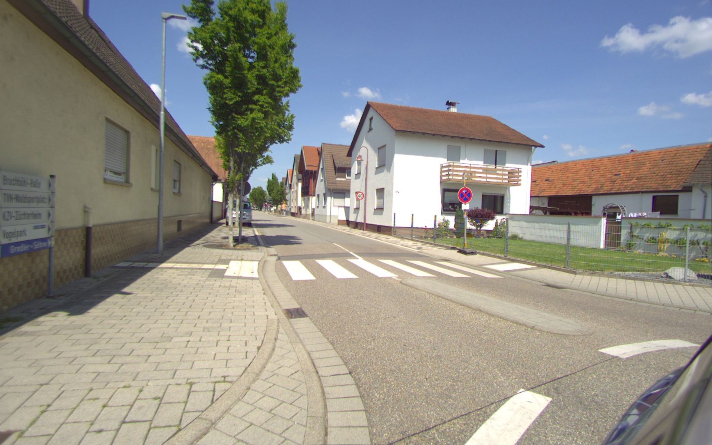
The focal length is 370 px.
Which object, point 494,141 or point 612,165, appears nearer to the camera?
point 494,141

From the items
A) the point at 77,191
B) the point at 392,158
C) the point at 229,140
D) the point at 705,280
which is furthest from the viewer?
the point at 392,158

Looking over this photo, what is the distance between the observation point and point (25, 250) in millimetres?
4792

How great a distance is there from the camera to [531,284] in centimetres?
832

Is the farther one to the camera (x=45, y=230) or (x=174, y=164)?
(x=174, y=164)

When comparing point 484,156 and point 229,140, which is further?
point 484,156

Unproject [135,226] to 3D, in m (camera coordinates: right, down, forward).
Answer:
(-5.66, 0.20, 9.65)

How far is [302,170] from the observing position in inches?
2352

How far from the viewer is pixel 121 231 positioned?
8.61m

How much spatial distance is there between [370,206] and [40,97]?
72.5 ft

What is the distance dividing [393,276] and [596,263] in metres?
6.65

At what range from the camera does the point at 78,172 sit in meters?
6.43

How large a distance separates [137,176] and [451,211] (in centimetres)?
1805

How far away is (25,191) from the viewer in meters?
4.64

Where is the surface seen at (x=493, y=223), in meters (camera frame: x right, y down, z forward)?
(9.37, 0.30, 24.20)

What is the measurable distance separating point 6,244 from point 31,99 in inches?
78.2

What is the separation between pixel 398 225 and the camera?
73.4 ft

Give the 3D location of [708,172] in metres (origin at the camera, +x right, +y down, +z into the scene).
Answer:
(17.20, -2.14, 17.72)

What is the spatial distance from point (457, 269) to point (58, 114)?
9162mm

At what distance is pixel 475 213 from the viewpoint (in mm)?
21721

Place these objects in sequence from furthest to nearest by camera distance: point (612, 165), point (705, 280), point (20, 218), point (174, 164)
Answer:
point (612, 165) → point (174, 164) → point (705, 280) → point (20, 218)

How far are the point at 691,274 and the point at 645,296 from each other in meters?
2.39

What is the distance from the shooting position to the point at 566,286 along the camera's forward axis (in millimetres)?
8597
